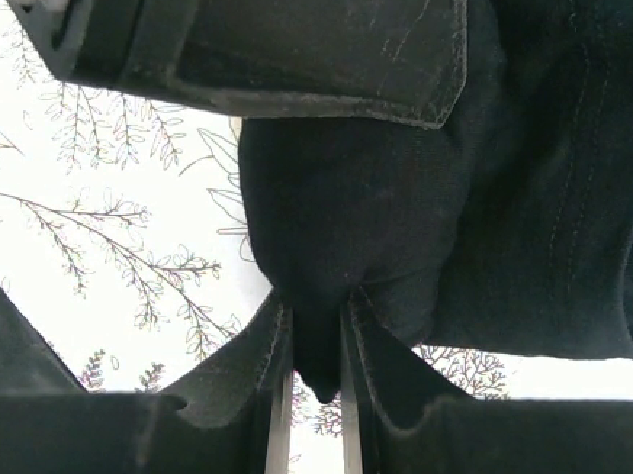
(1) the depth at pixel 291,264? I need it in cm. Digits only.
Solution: 12
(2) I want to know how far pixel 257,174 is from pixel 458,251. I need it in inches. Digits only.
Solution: 2
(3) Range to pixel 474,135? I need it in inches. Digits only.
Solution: 5
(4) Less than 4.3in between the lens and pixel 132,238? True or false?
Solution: False.
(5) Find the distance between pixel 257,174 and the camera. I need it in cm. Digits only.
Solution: 12
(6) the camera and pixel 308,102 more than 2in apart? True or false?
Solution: True.
